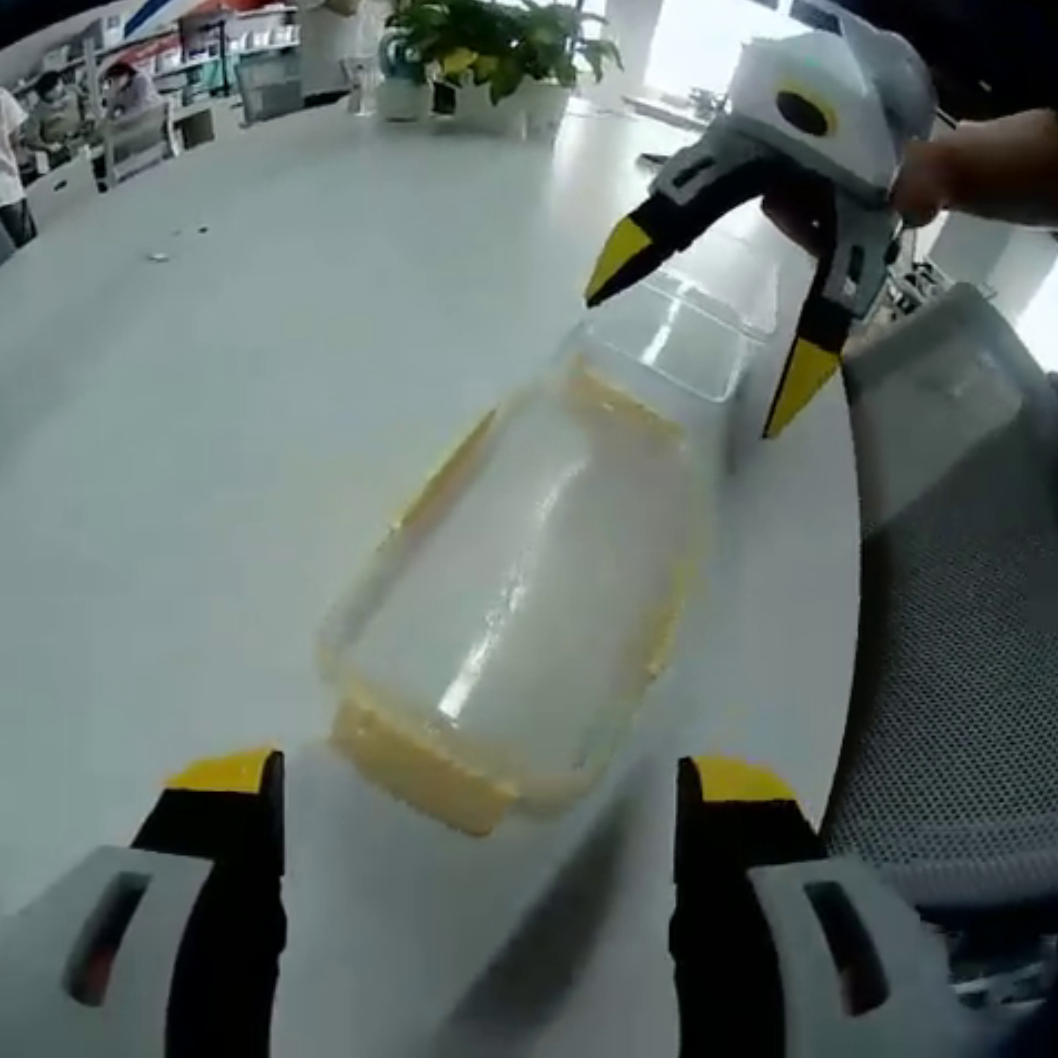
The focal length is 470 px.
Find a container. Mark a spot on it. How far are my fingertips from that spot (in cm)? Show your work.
Where the fingertips would meet: at (480, 722), depth ≈ 12.4 cm
Container: at (501, 641), depth ≈ 16.9 cm
Ahead = object depth − fingertip depth = 16.9 − 12.4 = 4.5 cm
Right of the fingertips ≈ 0.7 cm
Down from the fingertips ≈ -1.4 cm
Total distance = √(ahead² + right² + down²) = √(4.5² + 0.7² + (-1.4)²) = 4.8 cm
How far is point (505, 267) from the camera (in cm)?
30.1
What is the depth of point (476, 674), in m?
0.16
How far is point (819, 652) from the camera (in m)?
0.18
